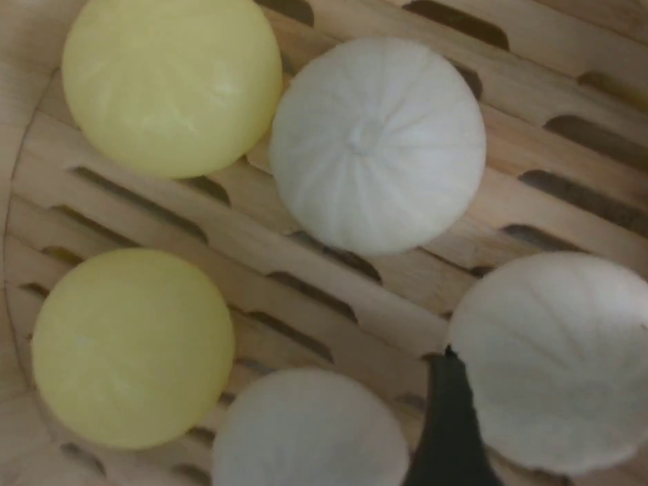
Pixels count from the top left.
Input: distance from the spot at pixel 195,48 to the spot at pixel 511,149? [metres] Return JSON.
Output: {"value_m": 0.082}
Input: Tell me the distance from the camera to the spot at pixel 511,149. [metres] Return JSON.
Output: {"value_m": 0.161}
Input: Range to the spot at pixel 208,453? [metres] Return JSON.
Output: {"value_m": 0.191}
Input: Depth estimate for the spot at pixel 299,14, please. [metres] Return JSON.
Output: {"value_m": 0.178}
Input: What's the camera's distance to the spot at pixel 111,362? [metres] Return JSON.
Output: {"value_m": 0.163}
